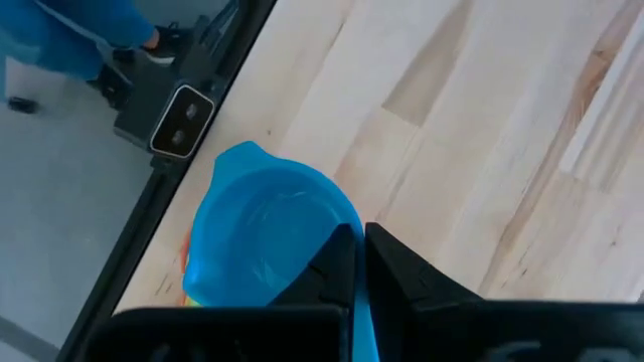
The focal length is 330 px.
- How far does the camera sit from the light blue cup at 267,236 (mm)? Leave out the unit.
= 133
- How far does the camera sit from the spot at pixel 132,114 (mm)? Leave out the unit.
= 181
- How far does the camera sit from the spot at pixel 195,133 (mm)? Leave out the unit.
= 216
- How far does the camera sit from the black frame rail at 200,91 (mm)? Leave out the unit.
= 202
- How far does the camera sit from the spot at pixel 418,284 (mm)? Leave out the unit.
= 66
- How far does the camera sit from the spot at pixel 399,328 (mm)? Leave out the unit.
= 65
